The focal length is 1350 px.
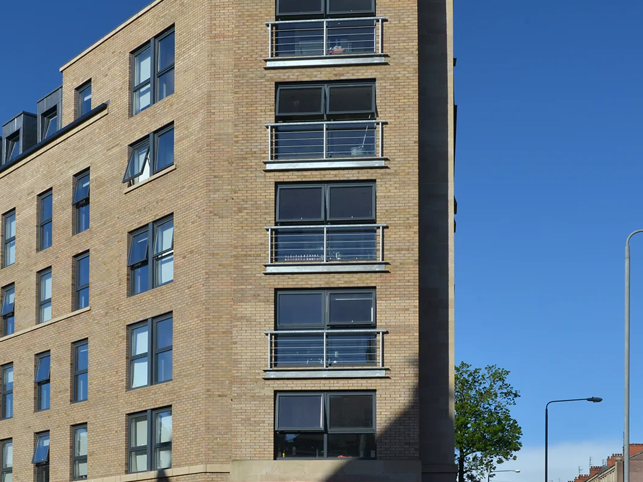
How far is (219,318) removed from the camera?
3644 centimetres

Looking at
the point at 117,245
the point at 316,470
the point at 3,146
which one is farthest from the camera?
the point at 3,146

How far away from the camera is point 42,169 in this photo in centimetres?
4671

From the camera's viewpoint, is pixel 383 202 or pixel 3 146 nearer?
pixel 383 202

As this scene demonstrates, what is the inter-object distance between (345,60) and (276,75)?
1.95m

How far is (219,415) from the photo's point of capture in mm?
36153

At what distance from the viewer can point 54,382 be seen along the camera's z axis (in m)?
44.3

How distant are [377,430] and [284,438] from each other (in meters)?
2.50

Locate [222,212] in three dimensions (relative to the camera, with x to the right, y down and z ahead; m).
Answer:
(-2.69, -0.77, 36.78)

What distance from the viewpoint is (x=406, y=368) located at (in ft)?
116

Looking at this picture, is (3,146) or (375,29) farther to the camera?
(3,146)

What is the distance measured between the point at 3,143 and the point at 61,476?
48.1 ft

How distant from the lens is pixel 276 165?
120ft

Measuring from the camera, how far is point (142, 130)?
40.8 meters

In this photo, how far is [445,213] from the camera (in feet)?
125

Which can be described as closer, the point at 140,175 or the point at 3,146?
the point at 140,175

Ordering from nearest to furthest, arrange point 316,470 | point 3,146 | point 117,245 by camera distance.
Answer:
point 316,470
point 117,245
point 3,146

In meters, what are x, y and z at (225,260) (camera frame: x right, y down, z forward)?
(-2.59, 0.53, 36.54)

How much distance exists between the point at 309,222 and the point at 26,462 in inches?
606

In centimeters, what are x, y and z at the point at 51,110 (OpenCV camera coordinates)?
(-959, -463, 4785)

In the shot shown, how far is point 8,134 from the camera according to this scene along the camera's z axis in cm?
5077

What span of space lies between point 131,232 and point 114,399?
5.06m

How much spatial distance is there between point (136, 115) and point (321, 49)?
7104mm
